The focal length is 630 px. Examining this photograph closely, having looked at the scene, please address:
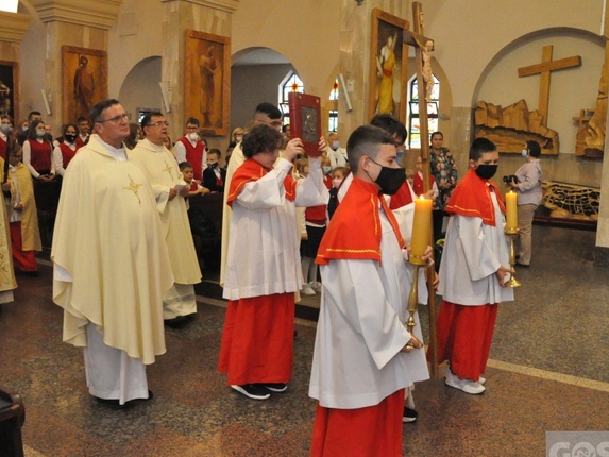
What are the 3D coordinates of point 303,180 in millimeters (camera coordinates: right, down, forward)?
(-8, -313, 4078)

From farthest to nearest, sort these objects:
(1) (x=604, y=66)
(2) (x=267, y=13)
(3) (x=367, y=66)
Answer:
(2) (x=267, y=13) > (1) (x=604, y=66) > (3) (x=367, y=66)

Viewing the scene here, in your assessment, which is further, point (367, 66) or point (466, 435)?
point (367, 66)

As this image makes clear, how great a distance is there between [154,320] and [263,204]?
1.06 meters

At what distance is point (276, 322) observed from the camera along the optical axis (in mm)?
4336

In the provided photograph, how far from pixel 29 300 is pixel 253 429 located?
152 inches

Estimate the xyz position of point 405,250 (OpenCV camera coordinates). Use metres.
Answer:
(0.47, 0.10, 2.96)

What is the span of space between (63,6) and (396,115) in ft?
24.4

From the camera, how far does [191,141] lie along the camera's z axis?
31.3 ft

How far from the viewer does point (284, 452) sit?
3537 millimetres

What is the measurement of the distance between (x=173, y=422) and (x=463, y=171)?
11.1 metres

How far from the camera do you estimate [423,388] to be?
4.47m

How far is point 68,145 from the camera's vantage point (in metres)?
10.1

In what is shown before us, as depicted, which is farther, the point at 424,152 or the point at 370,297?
the point at 424,152

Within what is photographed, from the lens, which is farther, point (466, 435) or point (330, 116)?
point (330, 116)

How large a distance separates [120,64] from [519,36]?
11182 millimetres

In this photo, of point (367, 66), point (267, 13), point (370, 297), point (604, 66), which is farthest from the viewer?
point (267, 13)

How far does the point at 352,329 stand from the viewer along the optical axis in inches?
107

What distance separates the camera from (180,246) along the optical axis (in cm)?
595

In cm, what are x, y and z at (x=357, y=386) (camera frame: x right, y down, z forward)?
(23, 67, 271)

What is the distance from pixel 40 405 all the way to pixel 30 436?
448 millimetres

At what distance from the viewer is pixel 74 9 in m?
12.7

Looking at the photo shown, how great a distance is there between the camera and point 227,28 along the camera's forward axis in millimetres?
11208
